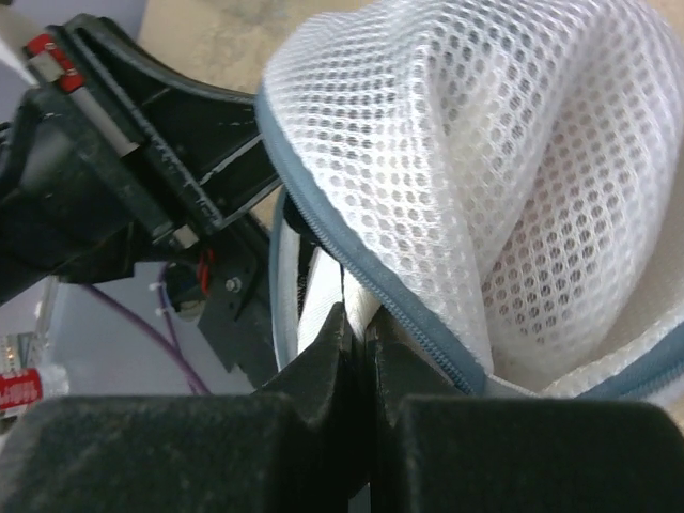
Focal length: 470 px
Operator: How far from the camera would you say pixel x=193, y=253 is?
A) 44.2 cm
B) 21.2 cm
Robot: A
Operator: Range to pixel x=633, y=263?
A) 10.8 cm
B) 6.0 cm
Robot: A
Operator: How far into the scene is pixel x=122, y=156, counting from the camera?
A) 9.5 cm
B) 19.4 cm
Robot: B
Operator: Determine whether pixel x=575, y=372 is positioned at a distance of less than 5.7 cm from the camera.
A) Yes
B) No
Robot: B
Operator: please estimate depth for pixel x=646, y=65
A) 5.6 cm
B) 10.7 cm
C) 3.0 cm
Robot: B
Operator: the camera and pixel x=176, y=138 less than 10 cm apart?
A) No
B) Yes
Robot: A
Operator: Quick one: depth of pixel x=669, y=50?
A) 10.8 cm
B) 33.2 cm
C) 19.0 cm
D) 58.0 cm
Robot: A
